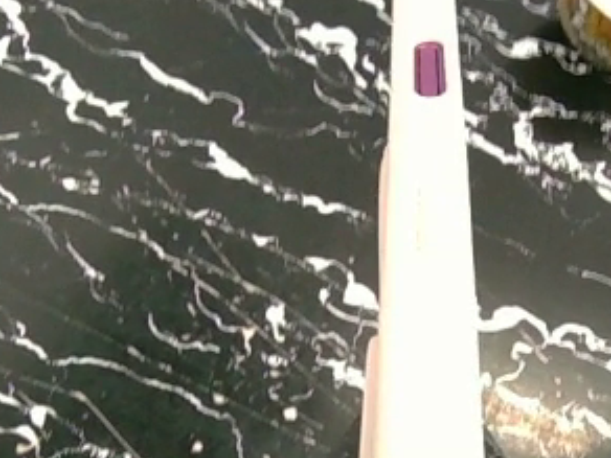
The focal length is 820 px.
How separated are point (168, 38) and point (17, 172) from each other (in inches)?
5.10

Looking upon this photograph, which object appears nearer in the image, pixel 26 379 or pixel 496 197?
pixel 26 379

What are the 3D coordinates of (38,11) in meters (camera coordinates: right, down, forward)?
(-0.154, -0.125, 0.530)

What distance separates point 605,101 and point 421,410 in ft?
1.767

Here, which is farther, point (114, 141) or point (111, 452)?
point (114, 141)

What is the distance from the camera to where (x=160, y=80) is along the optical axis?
0.517 m

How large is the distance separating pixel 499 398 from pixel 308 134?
0.645 feet

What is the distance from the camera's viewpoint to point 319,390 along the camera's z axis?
0.424 metres

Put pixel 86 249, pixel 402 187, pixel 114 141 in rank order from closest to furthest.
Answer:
pixel 402 187
pixel 86 249
pixel 114 141

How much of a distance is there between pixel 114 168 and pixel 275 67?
0.124 meters

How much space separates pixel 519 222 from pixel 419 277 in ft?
1.374

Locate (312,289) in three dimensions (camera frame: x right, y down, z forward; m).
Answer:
(0.004, 0.034, 0.455)

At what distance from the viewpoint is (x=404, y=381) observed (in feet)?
0.293

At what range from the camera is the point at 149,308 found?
0.436m

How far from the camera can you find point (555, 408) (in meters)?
0.436

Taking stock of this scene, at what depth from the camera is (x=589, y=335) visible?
46.6 centimetres

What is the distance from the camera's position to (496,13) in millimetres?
601

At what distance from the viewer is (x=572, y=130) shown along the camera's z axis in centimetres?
55.2

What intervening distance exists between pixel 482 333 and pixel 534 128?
0.166 meters

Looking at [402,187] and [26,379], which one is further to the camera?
[26,379]

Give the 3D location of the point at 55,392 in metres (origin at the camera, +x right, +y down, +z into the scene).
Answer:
(-0.118, 0.079, 0.405)

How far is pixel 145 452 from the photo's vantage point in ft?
1.295

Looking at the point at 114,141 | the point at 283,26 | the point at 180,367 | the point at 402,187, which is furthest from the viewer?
the point at 283,26
